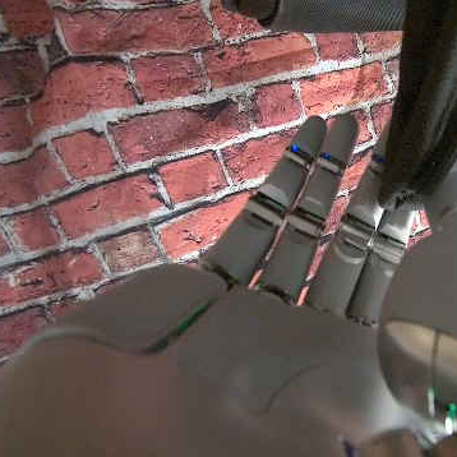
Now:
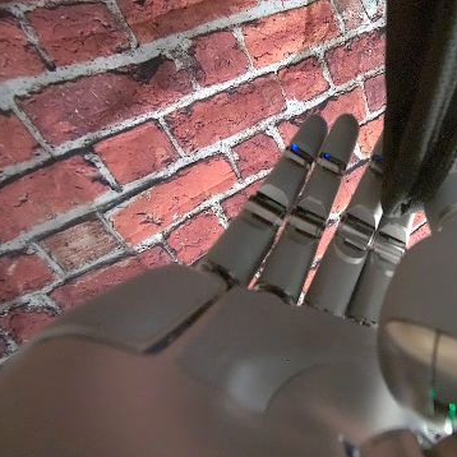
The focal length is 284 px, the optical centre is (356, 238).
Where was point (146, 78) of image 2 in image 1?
[212, 116]
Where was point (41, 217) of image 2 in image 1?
[104, 222]
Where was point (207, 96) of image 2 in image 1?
[261, 135]
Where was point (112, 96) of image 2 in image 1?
[182, 128]
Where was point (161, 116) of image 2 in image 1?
[218, 149]
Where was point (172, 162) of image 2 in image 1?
[220, 189]
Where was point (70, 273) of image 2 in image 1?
[116, 275]
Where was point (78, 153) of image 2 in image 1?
[145, 172]
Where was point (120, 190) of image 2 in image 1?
[172, 208]
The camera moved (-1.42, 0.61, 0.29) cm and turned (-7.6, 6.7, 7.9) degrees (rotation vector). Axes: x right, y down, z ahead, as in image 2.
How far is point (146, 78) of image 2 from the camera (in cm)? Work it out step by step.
Same point in image 1: (212, 116)
Lens distortion: small, but non-square pixels can throw off triangulation
Depth ≈ 39.1 cm
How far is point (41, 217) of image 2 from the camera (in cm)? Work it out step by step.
Same point in image 1: (104, 222)
Lens distortion: small
With the camera's turn undone = (104, 222) rotated by (7.6, -6.7, -7.9) degrees = (32, 222)
Disparity in x = 32 - 41 = -9 px, too small to triangulate
Depth ≈ 38.2 cm
